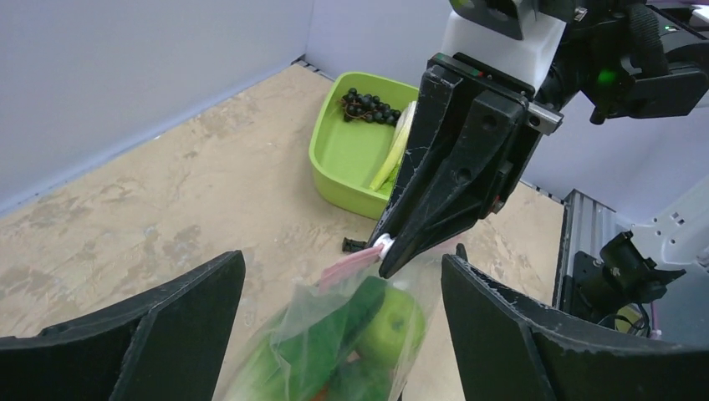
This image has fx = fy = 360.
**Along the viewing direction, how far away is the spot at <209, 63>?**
It's about 25.7 in away.

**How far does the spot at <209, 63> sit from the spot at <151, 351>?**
Close to 26.7 in.

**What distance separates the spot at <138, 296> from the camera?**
3.8 in or so.

